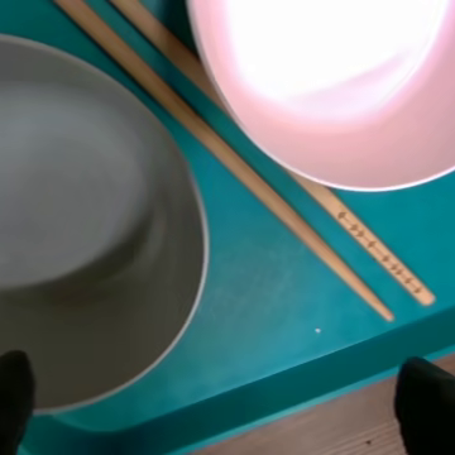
Looking at the gripper, is the white bowl at 0,216 off to its left or its right? Answer: left
Should you shift left or right to be lined up with the chopsticks at 240,171? Answer: right
Check: the teal tray at 278,291 lies to the left of the end effector? Reply YES or NO. Answer: NO
What is the projected distance from the fingertips to the teal tray at 278,291 along the approach direction? Roughly is fine. Answer: approx. 9 centimetres
What's the approach distance from the fingertips to the white bowl at 0,216? Roughly is fine. Answer: approx. 8 centimetres
